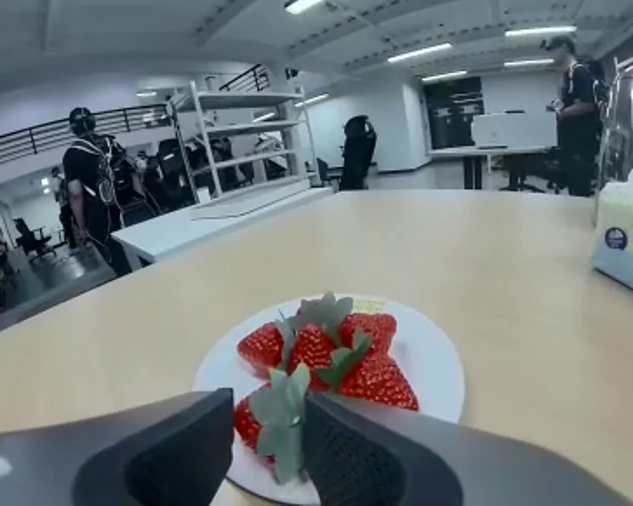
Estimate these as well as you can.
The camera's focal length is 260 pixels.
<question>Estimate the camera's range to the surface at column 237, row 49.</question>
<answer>~127.3 in.</answer>
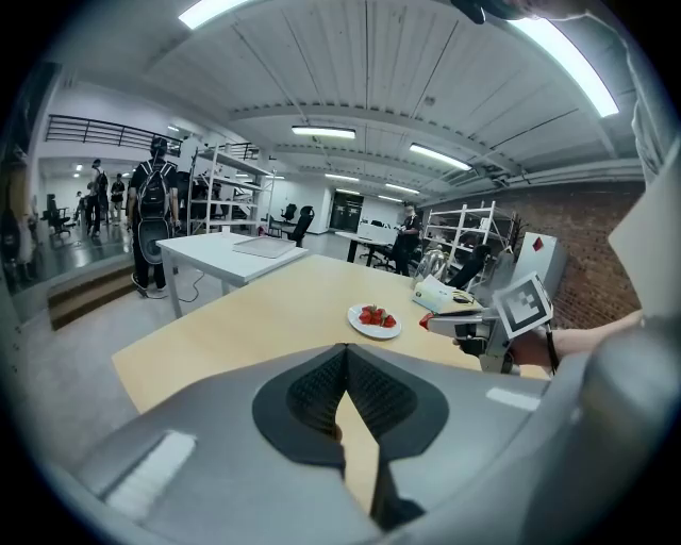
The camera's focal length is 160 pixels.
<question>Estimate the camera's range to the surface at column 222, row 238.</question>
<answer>~36.1 in.</answer>
